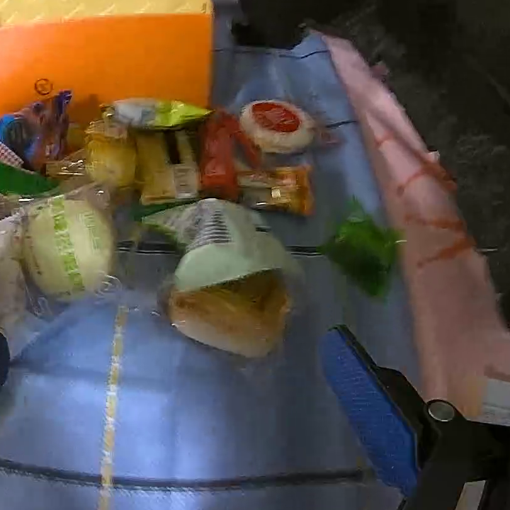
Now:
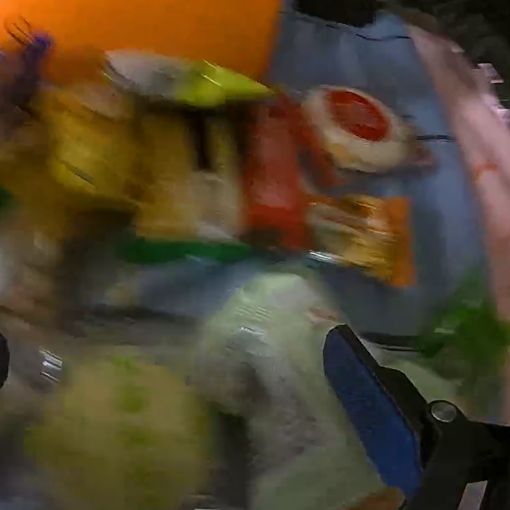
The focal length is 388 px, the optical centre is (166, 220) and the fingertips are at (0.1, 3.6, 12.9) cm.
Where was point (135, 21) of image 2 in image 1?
[122, 76]
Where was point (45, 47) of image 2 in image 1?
[67, 98]
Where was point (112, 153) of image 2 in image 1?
[122, 159]
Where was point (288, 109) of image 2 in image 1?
[227, 120]
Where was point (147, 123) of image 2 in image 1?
[140, 139]
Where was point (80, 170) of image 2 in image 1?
[105, 169]
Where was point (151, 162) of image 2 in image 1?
[145, 161]
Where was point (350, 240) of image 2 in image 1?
[271, 193]
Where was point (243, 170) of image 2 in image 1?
[199, 161]
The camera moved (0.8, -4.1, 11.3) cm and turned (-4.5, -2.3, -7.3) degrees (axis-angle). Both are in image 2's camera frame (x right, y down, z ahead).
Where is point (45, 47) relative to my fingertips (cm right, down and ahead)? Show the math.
Match in image 1: (67, 98)
Lens distortion: too large to triangulate
Estimated depth: about 18.2 cm
Right of the camera: about -6.3 cm
Down from the camera: about -9.1 cm
From the fingertips = (right, down, depth) - fingertips = (-6.3, -9.1, 18.2) - (0.1, 3.6, 12.9) = (-6.4, -12.7, 5.3) cm
Between the fingers? no
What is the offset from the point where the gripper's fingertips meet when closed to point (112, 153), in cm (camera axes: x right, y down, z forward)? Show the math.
Match in image 1: (122, 159)
Lens distortion: small
Corrected for the turn = (122, 159) rotated by (4.5, 2.3, 7.3) degrees = (147, 123)
Shift in x = 147 - 112 = 35 px
Pixels from centre = 147 - 166 = -19 px
Depth = (focal length * move right - pixels from centre * move ahead) / shift = (388 * 0.8 - (-19) * 11.3) / 35 = (310.4 - (-214.7)) / 35 = 525.1 / 35 = 15.0 cm
Right of the camera = (x - centre x) * depth / focal length = (112 - 166) * 15.0 / 388 = -2.1 cm
Down from the camera = (y - centre y) * depth / focal length = (153 - 220) * 15.0 / 388 = -2.6 cm
From the fingertips = (right, down, depth) - fingertips = (-2.1, -2.6, 15.0) - (0.1, 3.6, 12.9) = (-2.2, -6.2, 2.1) cm
Between the fingers? no
